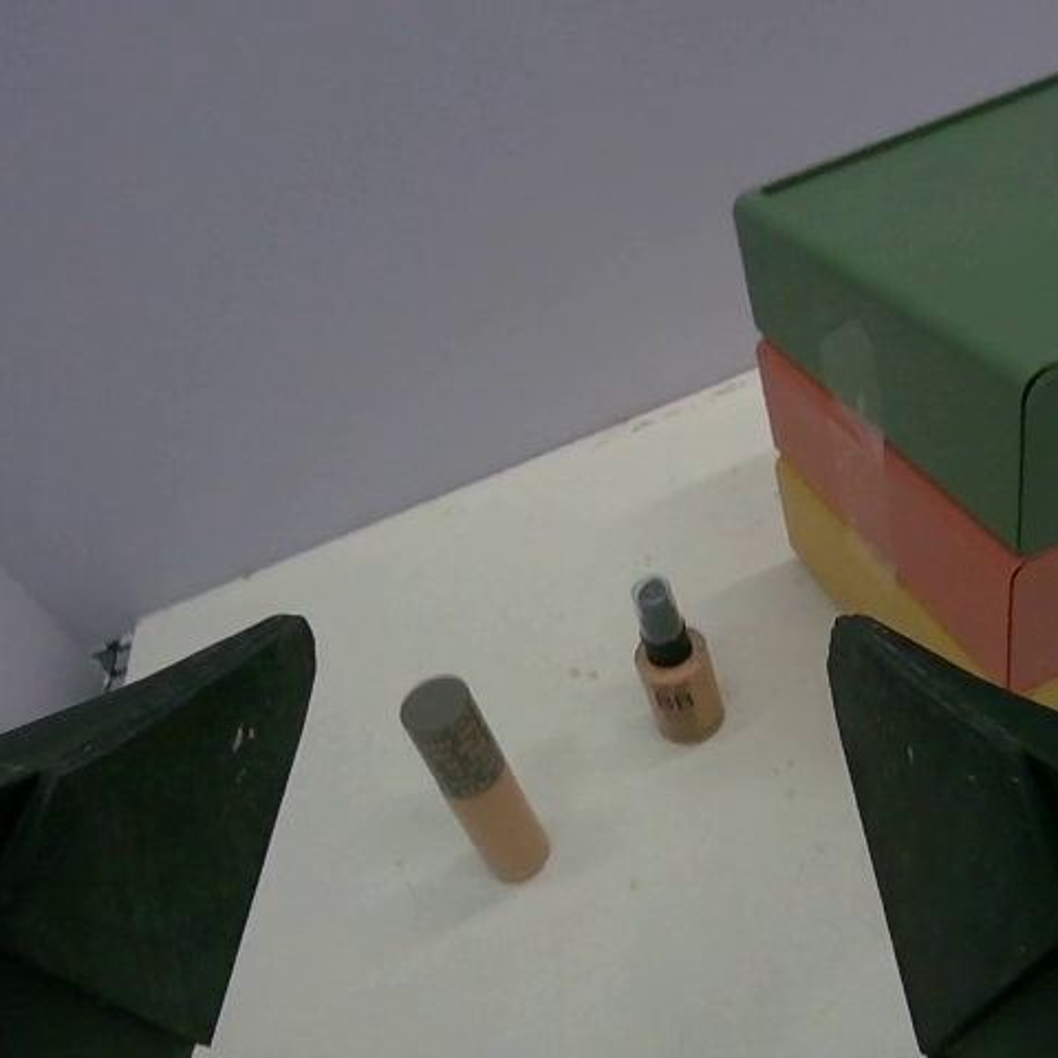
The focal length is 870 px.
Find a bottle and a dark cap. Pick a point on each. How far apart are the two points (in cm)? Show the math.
Bottle: at (671, 660), depth: about 40.5 cm
Dark cap: at (441, 717), depth: about 33.6 cm
Gap in the image plane: about 9.6 cm
Depth gap = 40.5 - 33.6 = 6.9 cm
Distance = sqrt(gap in the image plane^2 + depth gap^2) = sqrt(9.6^2 + 6.9^2) = 11.8 cm
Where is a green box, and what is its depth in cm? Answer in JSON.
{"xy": [1043, 285], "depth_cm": 26.2}
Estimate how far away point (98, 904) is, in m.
0.09
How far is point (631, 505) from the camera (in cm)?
58.6
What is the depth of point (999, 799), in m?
0.09
